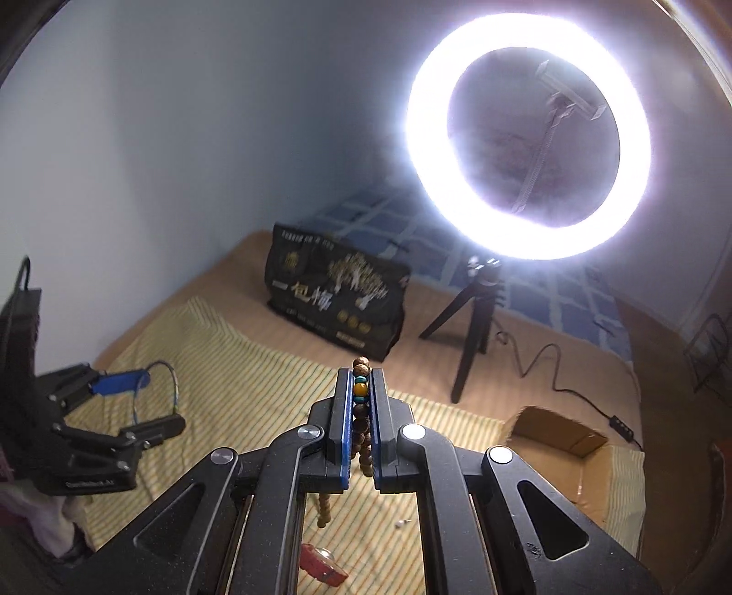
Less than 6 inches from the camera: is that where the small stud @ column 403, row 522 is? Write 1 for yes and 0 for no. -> 0
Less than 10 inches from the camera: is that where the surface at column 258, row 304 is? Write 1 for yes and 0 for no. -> 0
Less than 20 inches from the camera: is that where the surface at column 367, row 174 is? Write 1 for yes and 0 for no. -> 0
